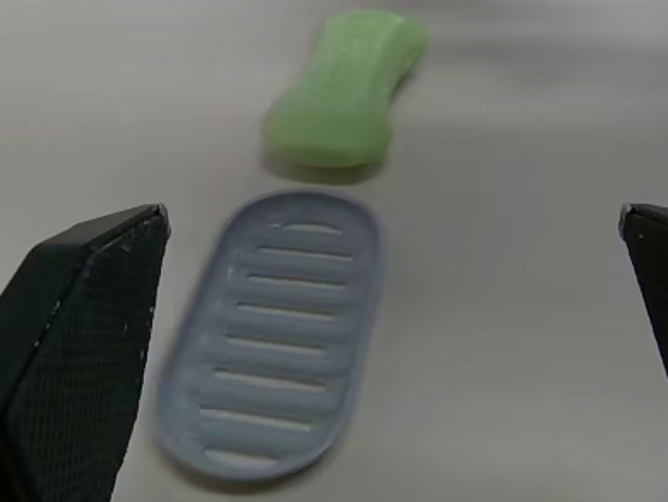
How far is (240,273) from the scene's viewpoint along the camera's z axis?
0.201 metres

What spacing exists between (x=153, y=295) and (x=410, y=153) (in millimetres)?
146

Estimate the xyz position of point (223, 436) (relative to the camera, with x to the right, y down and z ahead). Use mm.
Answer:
(-26, 44, 164)

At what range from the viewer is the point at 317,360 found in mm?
177

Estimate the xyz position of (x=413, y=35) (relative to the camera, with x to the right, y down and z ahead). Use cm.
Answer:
(3.2, -8.7, 26.3)

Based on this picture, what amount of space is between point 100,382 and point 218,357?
108 millimetres

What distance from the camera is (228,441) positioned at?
0.535ft

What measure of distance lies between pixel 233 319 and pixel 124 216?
0.325 ft

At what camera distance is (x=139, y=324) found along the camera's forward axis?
9.0 cm

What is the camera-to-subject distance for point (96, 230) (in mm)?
84

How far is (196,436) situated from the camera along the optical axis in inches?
6.47

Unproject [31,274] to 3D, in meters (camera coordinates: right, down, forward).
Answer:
(-0.032, 0.002, 0.072)

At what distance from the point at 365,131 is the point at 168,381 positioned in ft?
0.334

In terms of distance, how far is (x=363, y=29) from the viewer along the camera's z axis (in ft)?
0.858

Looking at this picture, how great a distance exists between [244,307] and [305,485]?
0.195ft

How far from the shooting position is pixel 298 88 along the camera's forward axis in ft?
0.785

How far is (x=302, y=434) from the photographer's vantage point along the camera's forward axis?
0.163m
